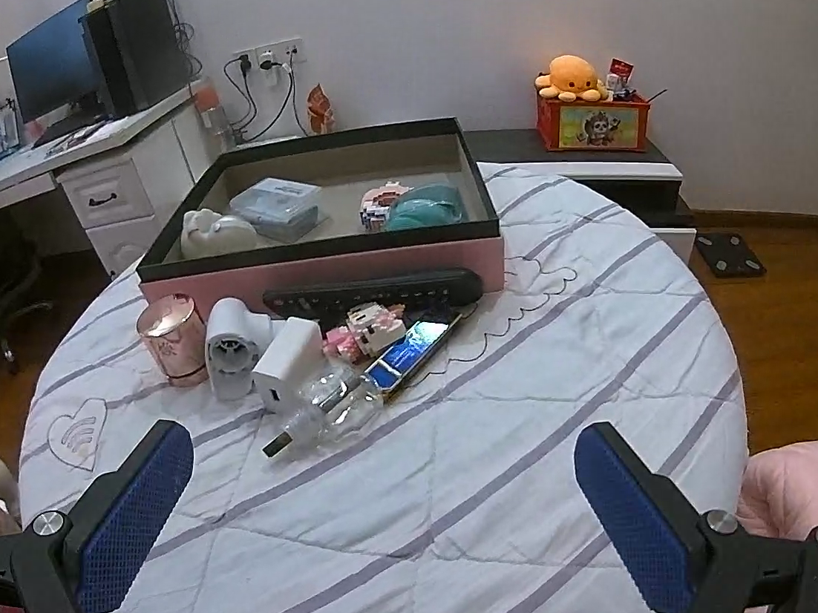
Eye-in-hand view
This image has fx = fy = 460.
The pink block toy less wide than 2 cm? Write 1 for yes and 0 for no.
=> 0
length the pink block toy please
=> 5.6 cm
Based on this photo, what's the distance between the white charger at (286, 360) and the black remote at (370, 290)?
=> 7.4 cm
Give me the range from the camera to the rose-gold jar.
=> 27.6 cm
